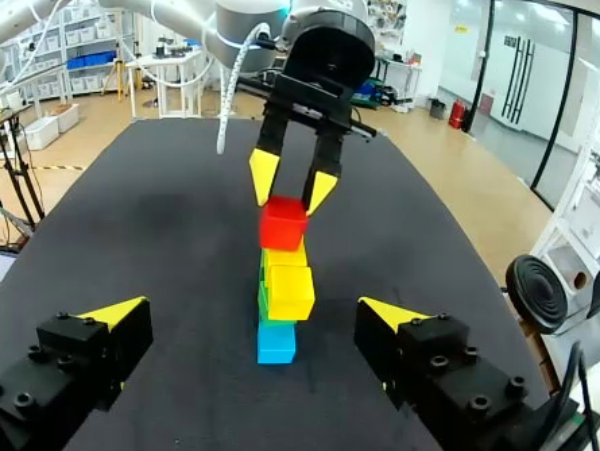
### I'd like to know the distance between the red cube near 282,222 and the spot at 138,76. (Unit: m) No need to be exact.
4.05 m

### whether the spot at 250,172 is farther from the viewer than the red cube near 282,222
yes

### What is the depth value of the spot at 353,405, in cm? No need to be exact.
21 cm

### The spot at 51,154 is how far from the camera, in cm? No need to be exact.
181 cm

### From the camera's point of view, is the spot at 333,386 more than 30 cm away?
no

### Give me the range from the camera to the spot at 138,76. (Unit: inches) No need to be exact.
118 in

